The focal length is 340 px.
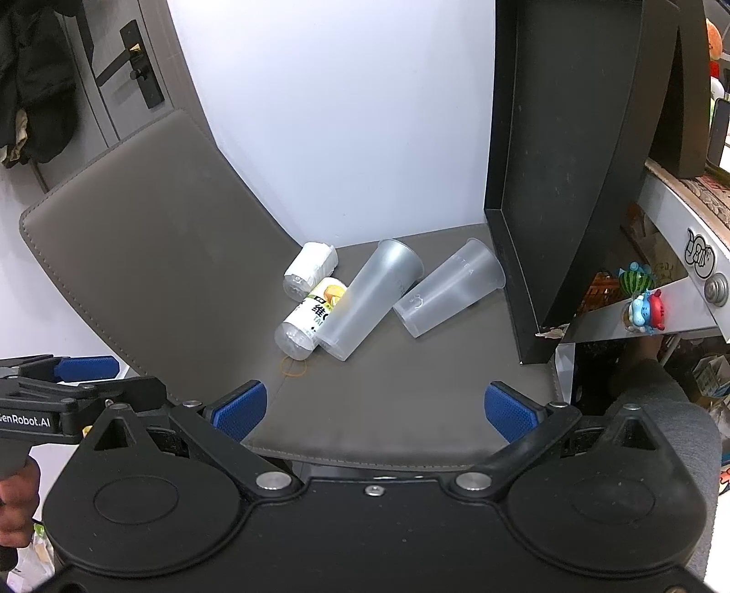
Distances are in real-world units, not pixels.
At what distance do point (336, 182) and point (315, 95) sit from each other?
15.6 centimetres

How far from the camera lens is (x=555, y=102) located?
248 millimetres

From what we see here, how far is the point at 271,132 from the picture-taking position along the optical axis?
1.555 feet

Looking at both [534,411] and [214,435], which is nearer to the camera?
[214,435]

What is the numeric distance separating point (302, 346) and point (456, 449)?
0.238 metres

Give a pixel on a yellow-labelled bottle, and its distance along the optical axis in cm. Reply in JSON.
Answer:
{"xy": [313, 317], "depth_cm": 46.4}

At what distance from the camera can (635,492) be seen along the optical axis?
41 millimetres

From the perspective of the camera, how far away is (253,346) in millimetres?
494

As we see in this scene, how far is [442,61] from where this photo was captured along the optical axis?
0.357 meters

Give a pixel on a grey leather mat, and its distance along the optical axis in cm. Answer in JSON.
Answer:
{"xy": [411, 411], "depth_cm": 38.6}

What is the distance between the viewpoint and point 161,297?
38.1cm

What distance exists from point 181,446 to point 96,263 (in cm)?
37.4

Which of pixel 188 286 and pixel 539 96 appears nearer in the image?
pixel 539 96

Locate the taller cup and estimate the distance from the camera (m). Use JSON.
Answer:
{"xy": [372, 297], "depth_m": 0.446}

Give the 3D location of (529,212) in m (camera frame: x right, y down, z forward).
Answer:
(0.196, -0.124, 0.383)

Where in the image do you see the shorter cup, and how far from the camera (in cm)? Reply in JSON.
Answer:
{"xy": [450, 285], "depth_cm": 40.6}

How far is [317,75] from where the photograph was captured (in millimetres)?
395

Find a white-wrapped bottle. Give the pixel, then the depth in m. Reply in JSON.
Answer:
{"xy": [310, 269], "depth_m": 0.530}

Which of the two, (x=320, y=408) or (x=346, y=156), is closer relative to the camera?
(x=320, y=408)

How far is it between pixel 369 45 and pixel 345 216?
1.001 ft

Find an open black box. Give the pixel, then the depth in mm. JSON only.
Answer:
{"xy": [548, 183], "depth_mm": 308}

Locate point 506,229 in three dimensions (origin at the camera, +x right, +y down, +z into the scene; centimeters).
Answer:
(20.1, -12.4, 47.9)

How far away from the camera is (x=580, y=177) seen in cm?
23.1
